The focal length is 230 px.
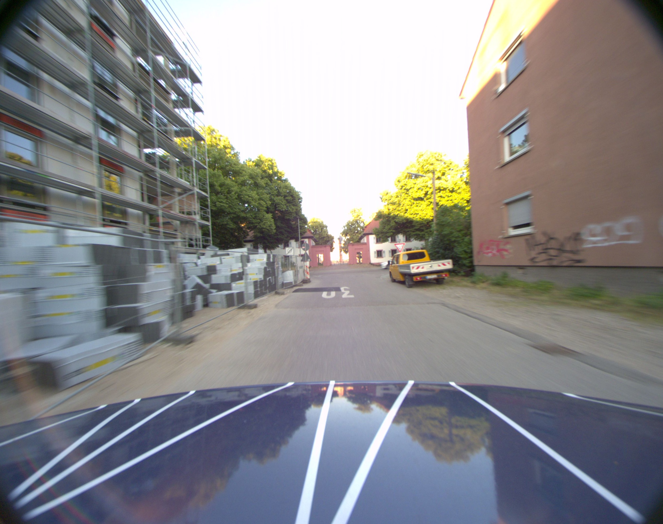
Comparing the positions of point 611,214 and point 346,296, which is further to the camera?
point 346,296

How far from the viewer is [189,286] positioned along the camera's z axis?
28.6ft

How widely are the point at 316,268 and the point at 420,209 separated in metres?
21.1

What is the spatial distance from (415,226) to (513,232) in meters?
28.3

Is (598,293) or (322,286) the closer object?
(598,293)

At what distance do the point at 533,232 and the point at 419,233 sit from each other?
28.9 metres

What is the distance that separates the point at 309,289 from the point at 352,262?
35.2 meters

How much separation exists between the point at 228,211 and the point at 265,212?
213 inches

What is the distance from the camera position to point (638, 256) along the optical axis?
5124 mm

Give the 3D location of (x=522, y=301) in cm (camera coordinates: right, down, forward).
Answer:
(603, 118, 739)

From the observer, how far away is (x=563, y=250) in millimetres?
6747

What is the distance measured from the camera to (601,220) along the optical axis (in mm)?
5784

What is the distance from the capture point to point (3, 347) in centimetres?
330

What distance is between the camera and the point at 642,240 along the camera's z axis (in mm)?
5023

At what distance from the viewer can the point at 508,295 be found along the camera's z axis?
332 inches

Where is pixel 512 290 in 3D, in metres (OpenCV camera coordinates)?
(6.66, 0.94, 8.63)

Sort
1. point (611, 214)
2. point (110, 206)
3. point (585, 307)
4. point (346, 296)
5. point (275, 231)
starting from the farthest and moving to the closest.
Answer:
point (275, 231) > point (110, 206) > point (346, 296) > point (585, 307) > point (611, 214)

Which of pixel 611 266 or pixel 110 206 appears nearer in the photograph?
pixel 611 266

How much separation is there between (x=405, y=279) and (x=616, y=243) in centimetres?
783

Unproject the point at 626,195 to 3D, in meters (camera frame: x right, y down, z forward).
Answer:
(6.65, -1.57, 5.28)

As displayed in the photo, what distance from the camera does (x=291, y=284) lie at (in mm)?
13872

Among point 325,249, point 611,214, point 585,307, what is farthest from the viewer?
point 325,249

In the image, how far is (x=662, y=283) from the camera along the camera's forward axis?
482cm
